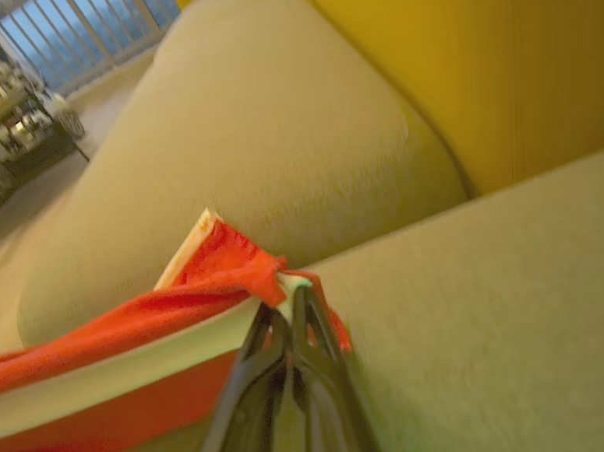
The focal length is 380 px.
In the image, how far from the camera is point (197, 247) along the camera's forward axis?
35.5 centimetres

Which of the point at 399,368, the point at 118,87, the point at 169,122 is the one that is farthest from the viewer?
the point at 118,87

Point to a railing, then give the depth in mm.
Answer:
[97, 10], 3290 mm

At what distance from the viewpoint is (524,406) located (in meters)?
0.127

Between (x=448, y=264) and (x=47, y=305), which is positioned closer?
(x=448, y=264)

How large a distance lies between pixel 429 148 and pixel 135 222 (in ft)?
1.047

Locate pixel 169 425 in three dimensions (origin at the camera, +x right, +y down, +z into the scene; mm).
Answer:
(-61, 92, 165)

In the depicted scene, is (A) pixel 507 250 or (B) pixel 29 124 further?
(B) pixel 29 124

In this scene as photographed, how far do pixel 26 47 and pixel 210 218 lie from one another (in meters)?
4.091

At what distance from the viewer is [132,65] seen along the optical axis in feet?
11.384

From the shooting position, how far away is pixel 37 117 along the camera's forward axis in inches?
100.31

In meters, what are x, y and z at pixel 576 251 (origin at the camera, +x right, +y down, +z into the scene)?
(0.120, 0.012, 0.172)

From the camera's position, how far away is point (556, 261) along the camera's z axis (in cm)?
17.1

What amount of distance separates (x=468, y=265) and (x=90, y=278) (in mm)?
387

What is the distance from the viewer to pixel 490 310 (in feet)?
0.535

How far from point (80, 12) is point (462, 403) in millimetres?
4098

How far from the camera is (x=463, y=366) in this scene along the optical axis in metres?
0.147

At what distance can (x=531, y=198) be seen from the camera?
0.213 meters
